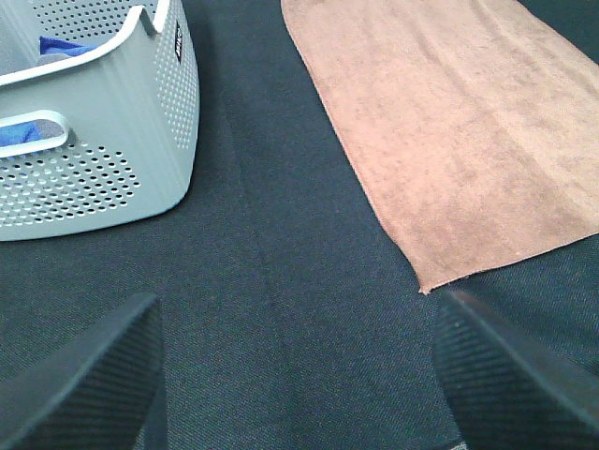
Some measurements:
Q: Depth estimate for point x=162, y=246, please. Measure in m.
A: Somewhere near 0.452 meters.
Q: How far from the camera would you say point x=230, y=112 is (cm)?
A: Close to 57.4 centimeters.
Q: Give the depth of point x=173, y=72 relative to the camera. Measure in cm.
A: 44.8 centimeters or so.
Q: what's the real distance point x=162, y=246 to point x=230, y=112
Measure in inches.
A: It comes to 8.0 inches.
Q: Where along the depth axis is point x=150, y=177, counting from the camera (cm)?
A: Roughly 42.6 centimeters from the viewpoint.
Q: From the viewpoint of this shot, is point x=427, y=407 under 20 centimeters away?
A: no
